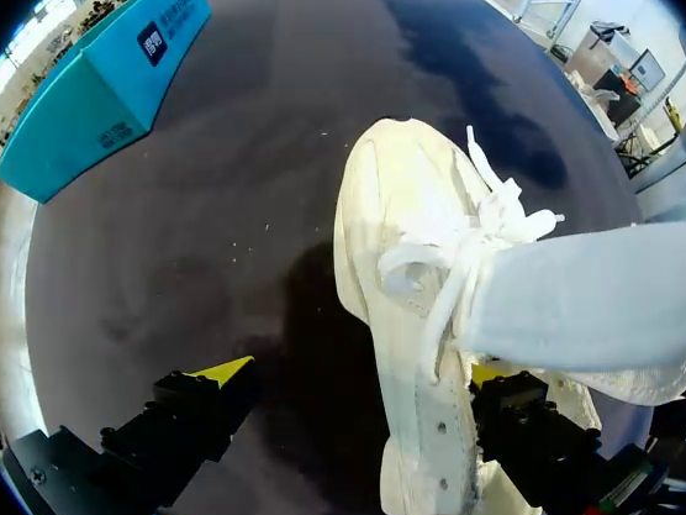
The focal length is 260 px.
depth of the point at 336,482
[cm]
13.4
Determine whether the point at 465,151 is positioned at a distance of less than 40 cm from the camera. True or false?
True.
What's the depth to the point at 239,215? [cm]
18.0
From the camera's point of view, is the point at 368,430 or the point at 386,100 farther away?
point at 386,100
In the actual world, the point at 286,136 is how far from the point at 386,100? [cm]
9.7
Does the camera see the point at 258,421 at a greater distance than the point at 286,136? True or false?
False.
